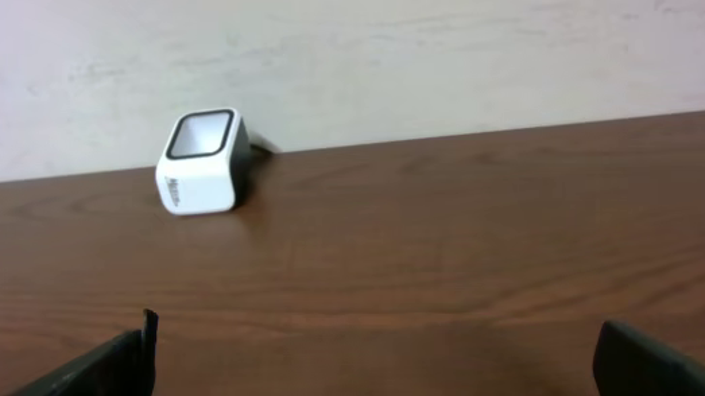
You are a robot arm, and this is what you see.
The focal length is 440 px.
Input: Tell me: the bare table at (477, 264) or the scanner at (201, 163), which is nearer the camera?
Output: bare table
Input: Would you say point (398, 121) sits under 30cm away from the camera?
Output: No.
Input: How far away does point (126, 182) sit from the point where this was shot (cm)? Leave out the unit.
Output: 62
